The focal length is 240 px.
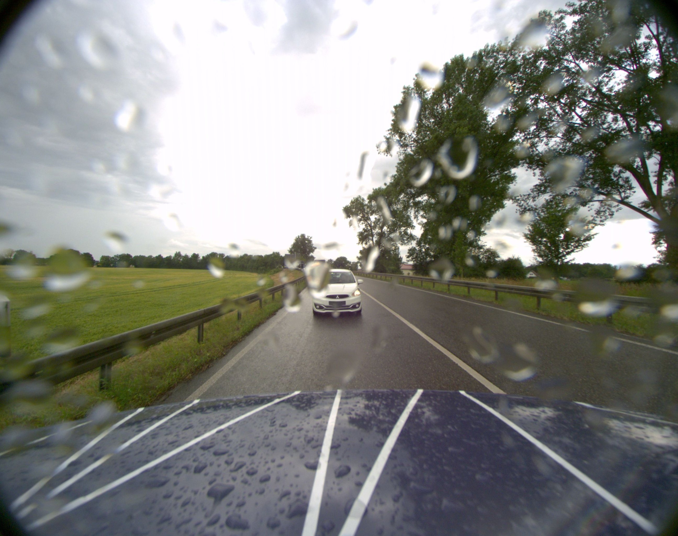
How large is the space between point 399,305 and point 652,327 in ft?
21.9

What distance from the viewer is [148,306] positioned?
17988 mm

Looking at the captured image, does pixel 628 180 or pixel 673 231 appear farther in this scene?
pixel 628 180

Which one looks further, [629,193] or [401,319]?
[629,193]

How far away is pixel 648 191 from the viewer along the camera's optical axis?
881 inches

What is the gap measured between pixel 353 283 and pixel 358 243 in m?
53.1

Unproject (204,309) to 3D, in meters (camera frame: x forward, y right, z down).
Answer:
(15.47, -8.85, 2.51)

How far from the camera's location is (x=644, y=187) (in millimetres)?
22599

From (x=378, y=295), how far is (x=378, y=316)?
221 inches

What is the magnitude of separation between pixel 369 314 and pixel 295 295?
21.0 feet

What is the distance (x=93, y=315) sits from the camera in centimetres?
1381

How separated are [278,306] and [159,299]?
18052 millimetres

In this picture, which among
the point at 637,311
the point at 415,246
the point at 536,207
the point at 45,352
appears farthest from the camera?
the point at 415,246

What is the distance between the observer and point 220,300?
20798 millimetres

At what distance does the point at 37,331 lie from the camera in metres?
10.4

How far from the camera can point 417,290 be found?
15287 millimetres

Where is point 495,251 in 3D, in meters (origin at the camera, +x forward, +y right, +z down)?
(48.26, 31.52, -3.79)

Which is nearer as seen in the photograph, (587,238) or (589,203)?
(587,238)

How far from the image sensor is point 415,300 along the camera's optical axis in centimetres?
1146

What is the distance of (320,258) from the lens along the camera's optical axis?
50855 millimetres

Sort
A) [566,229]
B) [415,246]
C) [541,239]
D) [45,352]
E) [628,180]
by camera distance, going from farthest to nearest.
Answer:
1. [415,246]
2. [628,180]
3. [541,239]
4. [566,229]
5. [45,352]

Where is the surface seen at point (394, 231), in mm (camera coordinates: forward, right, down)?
(59580, 13530, -9776)

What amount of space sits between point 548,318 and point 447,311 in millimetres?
2720
